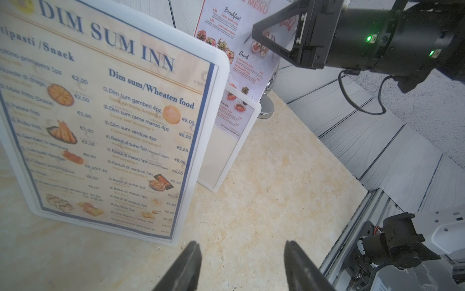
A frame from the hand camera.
Horizontally, the smaller narrow rack at x=221, y=156 is offset from the gripper to the left.
The forward distance from the fingertips along the approach axis to the smaller narrow rack at x=221, y=156 is 23.4 cm.
